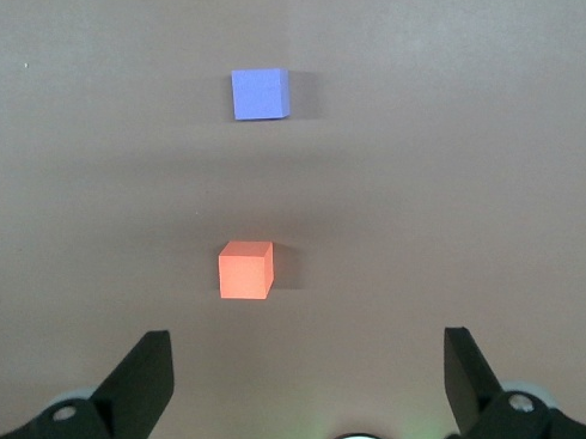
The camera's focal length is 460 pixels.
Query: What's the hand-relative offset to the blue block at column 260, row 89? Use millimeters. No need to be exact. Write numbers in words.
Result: Left by eighty-two millimetres, up by one hundred nine millimetres, forward by four hundred nineteen millimetres.
